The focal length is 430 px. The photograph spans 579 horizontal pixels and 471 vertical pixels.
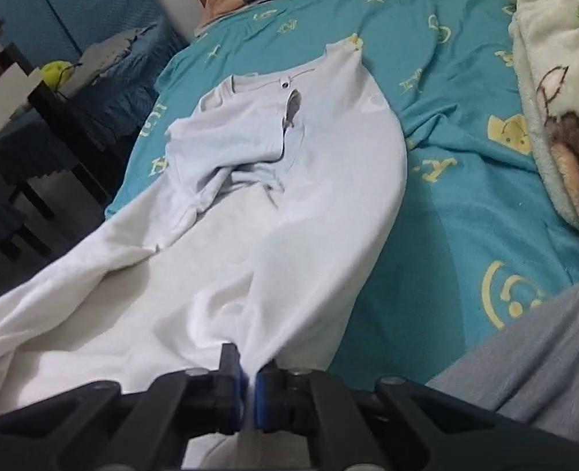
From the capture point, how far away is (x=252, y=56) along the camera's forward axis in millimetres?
815

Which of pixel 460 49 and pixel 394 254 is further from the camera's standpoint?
pixel 460 49

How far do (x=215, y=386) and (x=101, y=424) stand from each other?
0.033m

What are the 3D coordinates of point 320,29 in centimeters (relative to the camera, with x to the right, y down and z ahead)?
(6.9, -40.8, 78.5)

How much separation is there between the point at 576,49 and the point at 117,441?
1.408 ft

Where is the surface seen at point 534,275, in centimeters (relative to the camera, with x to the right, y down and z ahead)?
(20.8, 3.1, 32.0)

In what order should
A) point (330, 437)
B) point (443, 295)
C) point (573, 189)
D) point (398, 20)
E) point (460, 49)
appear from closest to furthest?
point (330, 437) < point (573, 189) < point (443, 295) < point (460, 49) < point (398, 20)

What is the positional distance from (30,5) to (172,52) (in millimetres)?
639

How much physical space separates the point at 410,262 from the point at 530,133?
19.8 centimetres

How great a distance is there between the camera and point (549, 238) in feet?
1.117

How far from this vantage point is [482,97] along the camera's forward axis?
1.677 ft

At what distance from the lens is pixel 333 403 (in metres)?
0.082

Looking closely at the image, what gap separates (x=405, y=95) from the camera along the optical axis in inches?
21.03

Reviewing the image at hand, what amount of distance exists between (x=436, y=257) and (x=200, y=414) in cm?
31.6

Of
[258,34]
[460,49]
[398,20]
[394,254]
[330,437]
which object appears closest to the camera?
[330,437]

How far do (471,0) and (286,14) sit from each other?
1.365 ft

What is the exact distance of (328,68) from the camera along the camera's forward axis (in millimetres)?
596

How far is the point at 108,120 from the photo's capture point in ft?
4.189

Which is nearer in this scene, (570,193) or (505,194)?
(570,193)

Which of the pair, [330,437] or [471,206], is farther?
[471,206]

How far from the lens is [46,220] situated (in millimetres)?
1603

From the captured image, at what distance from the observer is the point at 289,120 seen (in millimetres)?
540

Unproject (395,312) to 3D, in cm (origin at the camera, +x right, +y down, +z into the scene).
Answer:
(8.9, 6.3, 34.8)
